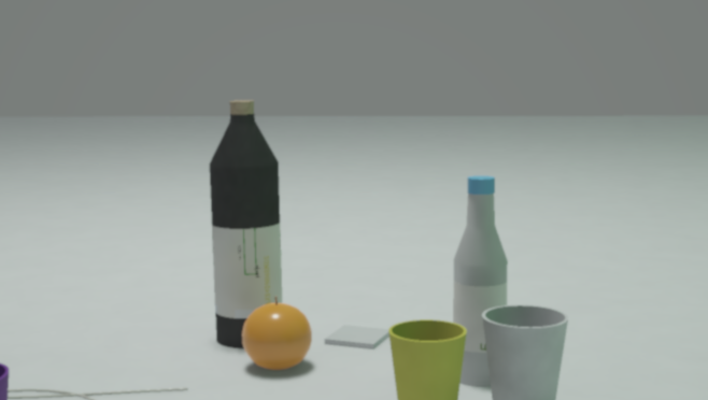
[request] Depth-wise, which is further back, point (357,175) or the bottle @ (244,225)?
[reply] point (357,175)
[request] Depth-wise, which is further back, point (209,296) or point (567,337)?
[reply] point (209,296)
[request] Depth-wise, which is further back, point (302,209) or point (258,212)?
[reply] point (302,209)
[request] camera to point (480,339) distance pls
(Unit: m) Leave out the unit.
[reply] 1.05
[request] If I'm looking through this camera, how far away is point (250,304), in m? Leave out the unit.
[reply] 1.20
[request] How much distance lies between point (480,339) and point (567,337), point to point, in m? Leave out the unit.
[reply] 0.23
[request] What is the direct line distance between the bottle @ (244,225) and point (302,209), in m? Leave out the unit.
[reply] 1.10
